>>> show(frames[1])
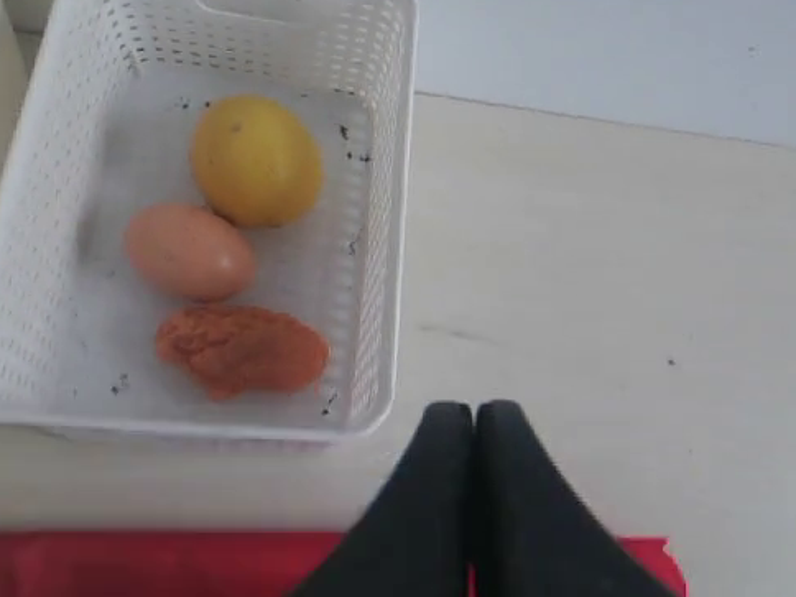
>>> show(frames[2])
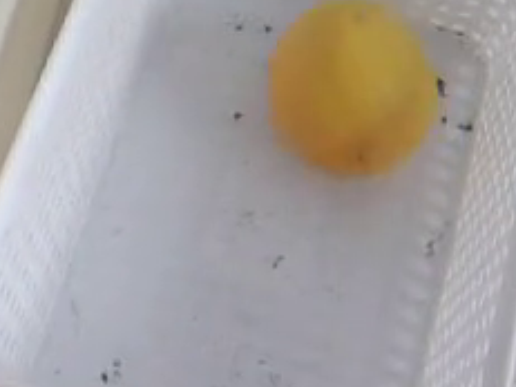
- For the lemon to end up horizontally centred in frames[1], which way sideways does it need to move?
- right
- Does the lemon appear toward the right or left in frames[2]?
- right
